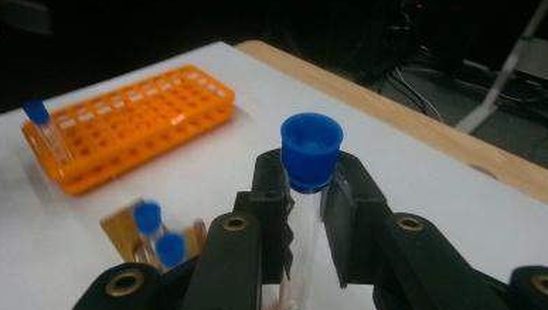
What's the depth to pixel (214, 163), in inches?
15.7 inches

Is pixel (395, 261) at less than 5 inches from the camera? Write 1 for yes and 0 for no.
1

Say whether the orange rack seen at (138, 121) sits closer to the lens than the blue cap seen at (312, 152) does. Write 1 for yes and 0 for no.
0

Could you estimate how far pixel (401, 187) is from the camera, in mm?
371 millimetres

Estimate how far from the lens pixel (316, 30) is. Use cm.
162.1 centimetres

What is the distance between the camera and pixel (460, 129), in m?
1.470 metres

